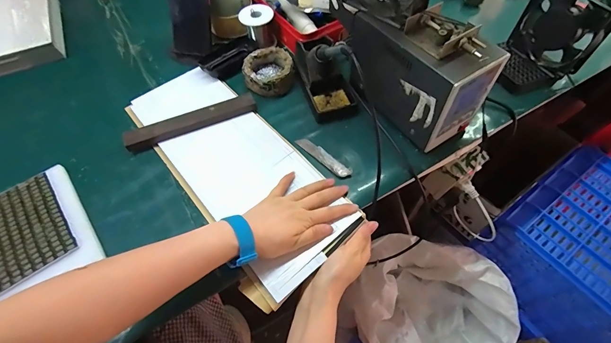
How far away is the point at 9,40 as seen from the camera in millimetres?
577

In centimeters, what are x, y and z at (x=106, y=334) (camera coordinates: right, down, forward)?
(-17.5, 14.3, 27.9)

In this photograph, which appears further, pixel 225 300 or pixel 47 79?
pixel 225 300

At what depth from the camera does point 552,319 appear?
2.551 ft

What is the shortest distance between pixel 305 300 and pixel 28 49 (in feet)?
2.15

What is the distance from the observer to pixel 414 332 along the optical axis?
2.282 feet

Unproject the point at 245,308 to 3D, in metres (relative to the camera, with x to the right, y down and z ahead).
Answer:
(-0.173, 0.395, 0.911)

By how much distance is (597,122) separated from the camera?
1049mm

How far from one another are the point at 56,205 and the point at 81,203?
1.08 inches

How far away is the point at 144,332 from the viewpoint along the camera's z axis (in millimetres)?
357

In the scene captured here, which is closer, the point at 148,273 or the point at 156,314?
the point at 148,273

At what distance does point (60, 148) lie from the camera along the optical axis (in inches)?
19.54

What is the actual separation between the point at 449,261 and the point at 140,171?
2.080 ft

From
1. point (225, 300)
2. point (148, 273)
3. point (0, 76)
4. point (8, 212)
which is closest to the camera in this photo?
point (148, 273)

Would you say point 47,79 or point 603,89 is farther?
point 603,89

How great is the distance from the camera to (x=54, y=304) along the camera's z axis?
0.26m

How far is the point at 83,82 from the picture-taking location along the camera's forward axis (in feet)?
1.96

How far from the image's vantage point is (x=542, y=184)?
789mm

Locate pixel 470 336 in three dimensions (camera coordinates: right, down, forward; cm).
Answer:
(39.2, 39.2, 75.5)

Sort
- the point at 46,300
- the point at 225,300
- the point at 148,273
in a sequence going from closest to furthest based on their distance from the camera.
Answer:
the point at 46,300
the point at 148,273
the point at 225,300

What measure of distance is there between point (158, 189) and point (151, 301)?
0.19m

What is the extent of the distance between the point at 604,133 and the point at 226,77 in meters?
1.29

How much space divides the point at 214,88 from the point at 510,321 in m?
0.81
